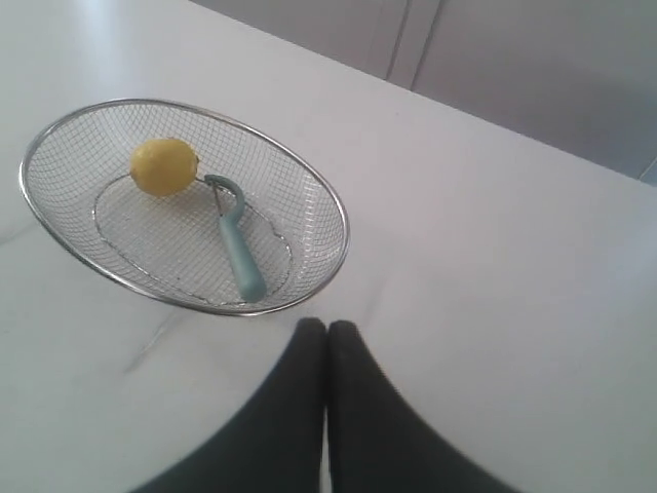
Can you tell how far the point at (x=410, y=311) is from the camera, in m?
About 0.478 m.
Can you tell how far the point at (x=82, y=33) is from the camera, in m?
About 0.704 m.
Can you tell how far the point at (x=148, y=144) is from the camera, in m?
About 0.490 m.
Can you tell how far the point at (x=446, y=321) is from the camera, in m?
About 0.475 m.
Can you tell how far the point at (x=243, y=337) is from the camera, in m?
About 0.437 m.
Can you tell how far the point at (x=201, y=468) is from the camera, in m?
About 0.062 m.
